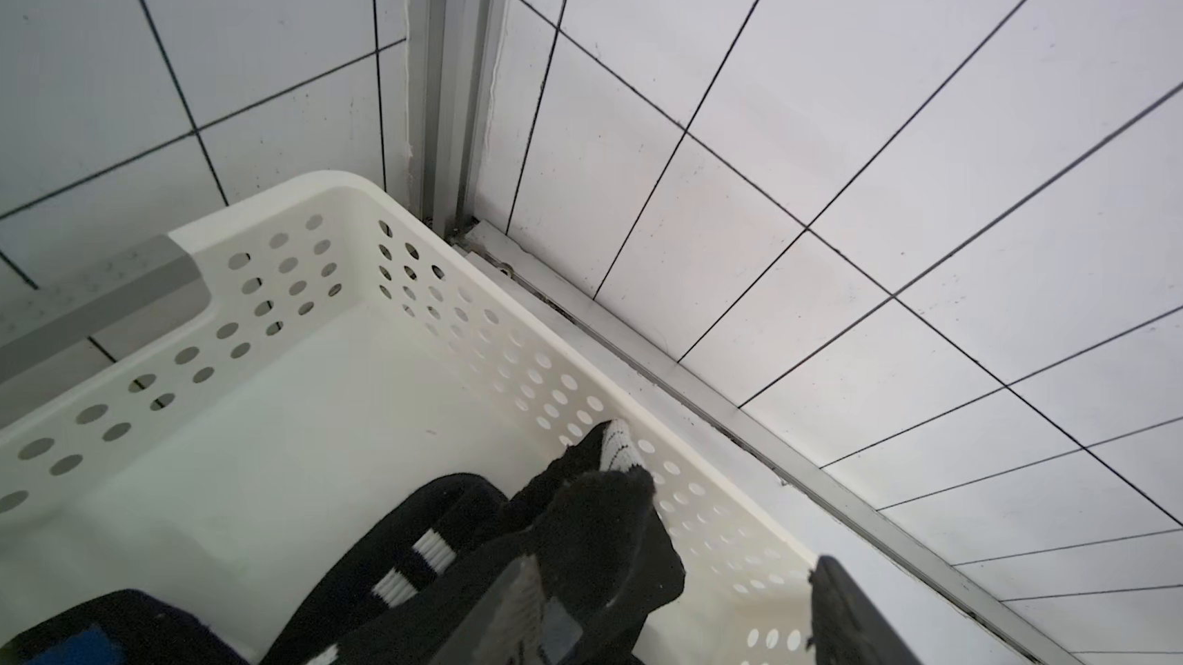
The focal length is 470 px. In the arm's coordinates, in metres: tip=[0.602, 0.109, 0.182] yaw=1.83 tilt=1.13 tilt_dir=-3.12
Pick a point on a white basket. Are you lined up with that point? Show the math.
White basket: at (357, 373)
Going straight down, the gripper lands at: (503, 620)
Offset right in the image ~ -0.091 m
Offset up in the image ~ 0.099 m
Image right, in the arm's axes = (cos(yaw), sin(yaw)) = (cos(1.83), sin(1.83)) = (-0.256, 0.967)
Image up, in the arm's axes = (-sin(yaw), cos(yaw)) = (-0.967, -0.256)
Move = offset right * image right + offset up * image up = -0.091 * (-0.256, 0.967) + 0.099 * (-0.967, -0.256) = (-0.072, -0.113) m
Goal = tip + move = (0.602, 0.109) + (-0.072, -0.113) = (0.530, -0.004) m
Length of the move = sqrt((-0.072)**2 + (-0.113)**2) = 0.134 m
Lined up (within 0.02 m)? 0.134 >= 0.02, so no
